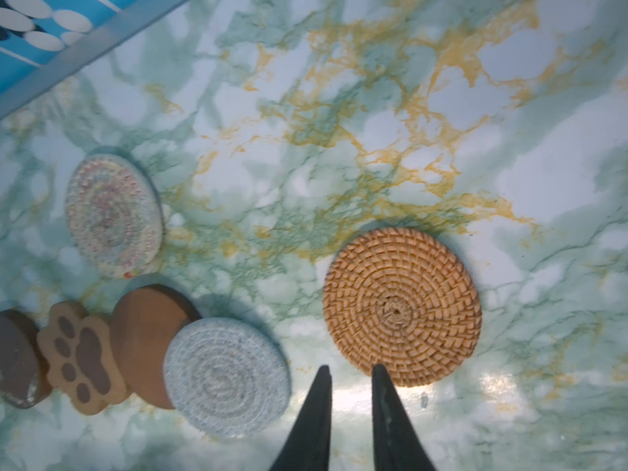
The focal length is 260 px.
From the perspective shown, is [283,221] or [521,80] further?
[283,221]

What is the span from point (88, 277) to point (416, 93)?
331mm

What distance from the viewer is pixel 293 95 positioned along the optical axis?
0.18m

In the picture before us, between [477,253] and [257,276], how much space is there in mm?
158

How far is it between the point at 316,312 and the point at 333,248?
0.05 meters

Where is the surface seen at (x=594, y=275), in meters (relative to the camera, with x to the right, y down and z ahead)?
(0.162, 0.022, 0.135)

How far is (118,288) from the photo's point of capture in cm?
27.3

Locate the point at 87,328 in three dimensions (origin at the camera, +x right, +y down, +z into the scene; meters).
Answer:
(-0.217, 0.084, 0.284)

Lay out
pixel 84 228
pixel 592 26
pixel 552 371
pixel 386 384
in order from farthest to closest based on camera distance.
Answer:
1. pixel 84 228
2. pixel 552 371
3. pixel 592 26
4. pixel 386 384

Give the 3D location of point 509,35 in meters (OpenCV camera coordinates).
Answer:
(0.110, -0.105, 0.134)

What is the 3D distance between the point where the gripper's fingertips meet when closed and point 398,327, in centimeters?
9.3

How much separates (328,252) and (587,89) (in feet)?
0.57

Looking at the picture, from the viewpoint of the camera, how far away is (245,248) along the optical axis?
21.4cm

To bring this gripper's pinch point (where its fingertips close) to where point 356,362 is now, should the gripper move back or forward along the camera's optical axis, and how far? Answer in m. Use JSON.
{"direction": "forward", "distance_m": 0.095}

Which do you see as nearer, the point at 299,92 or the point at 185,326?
the point at 299,92

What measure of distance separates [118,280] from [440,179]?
29.4 cm

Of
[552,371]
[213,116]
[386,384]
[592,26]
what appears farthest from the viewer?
[213,116]

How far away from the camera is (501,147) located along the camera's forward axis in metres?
0.14

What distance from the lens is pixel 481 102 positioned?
14.3 cm

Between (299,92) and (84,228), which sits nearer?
(299,92)

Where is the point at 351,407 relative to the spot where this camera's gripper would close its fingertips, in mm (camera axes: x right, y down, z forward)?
(18, 74, 107)

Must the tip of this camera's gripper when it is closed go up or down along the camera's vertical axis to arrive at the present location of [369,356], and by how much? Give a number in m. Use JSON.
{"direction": "down", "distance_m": 0.032}

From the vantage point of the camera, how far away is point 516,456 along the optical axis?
0.538 feet

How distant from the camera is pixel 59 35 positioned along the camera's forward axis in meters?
0.25

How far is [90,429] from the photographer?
12.63 inches

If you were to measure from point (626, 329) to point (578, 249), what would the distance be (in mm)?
51

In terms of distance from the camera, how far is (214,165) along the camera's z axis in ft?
0.70
